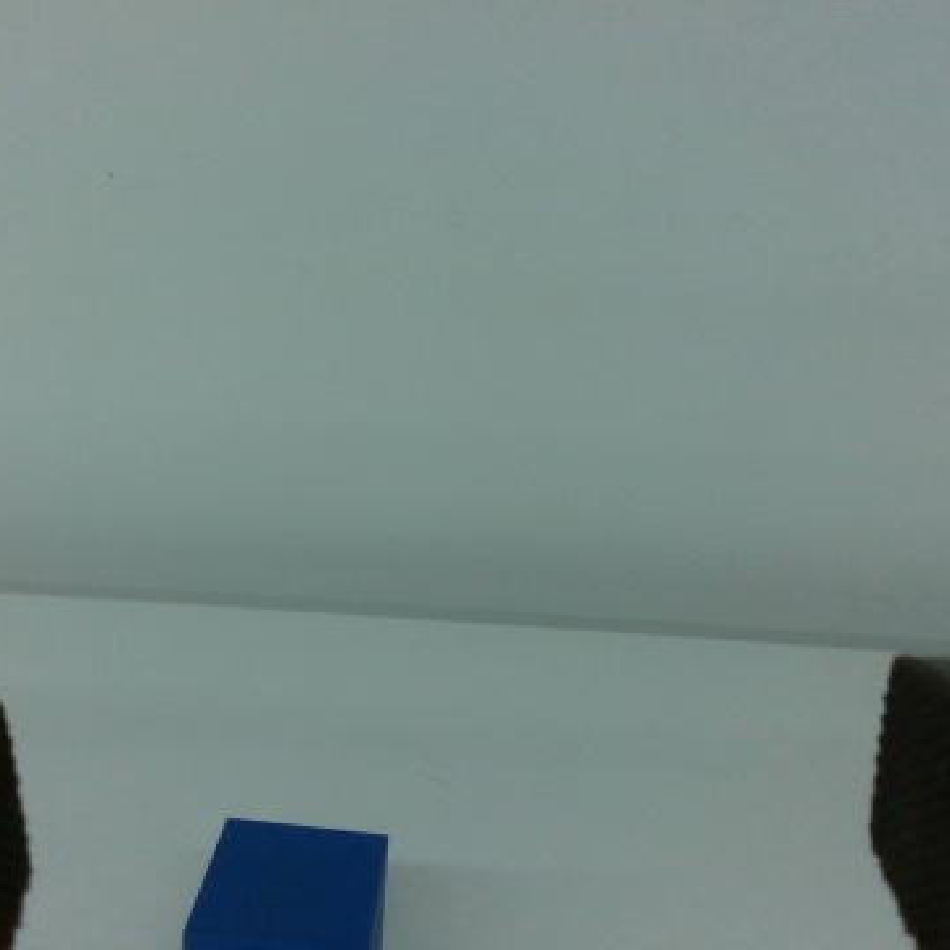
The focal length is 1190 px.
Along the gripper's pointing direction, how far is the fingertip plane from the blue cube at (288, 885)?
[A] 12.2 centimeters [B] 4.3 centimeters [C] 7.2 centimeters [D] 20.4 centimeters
D

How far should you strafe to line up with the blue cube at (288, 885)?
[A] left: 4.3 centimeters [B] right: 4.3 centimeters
A

